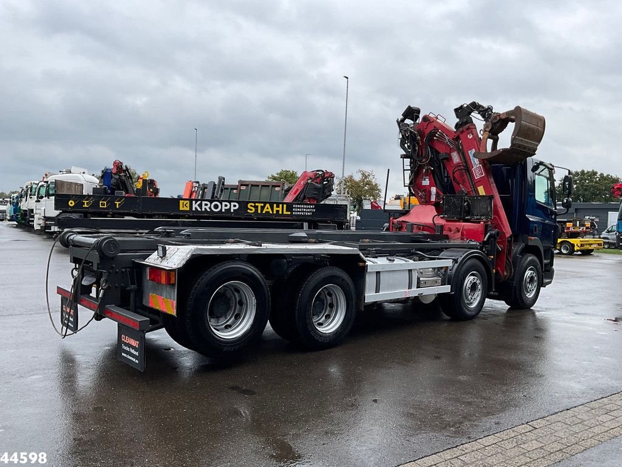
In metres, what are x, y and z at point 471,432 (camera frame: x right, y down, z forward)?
(1.26, 1.55, 4.29)

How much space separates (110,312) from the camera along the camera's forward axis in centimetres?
545

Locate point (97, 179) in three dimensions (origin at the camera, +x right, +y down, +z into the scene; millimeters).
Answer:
(-12051, -3034, 30953)

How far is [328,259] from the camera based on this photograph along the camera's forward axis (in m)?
6.65

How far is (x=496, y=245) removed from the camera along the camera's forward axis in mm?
9633

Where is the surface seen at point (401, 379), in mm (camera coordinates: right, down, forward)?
(911, 1476, 5539)

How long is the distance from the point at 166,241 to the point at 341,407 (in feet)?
8.72

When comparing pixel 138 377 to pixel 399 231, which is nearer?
pixel 138 377

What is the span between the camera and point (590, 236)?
101 ft

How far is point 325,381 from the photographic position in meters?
5.40

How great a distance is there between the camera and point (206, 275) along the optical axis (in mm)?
5359

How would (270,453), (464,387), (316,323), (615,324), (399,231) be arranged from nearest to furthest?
(270,453) → (464,387) → (316,323) → (615,324) → (399,231)

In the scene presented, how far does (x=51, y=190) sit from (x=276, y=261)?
23999mm

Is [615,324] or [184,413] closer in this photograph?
[184,413]

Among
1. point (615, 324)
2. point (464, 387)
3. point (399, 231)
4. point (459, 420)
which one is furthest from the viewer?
point (399, 231)

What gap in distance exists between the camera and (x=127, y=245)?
563 cm

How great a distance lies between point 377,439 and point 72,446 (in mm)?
2162

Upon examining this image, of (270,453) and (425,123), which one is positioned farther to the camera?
(425,123)

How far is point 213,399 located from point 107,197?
14.0 metres

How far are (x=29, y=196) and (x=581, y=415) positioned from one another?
112 feet

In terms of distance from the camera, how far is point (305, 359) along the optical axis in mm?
6145

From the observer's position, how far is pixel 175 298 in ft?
16.9

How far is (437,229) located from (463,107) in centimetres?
225
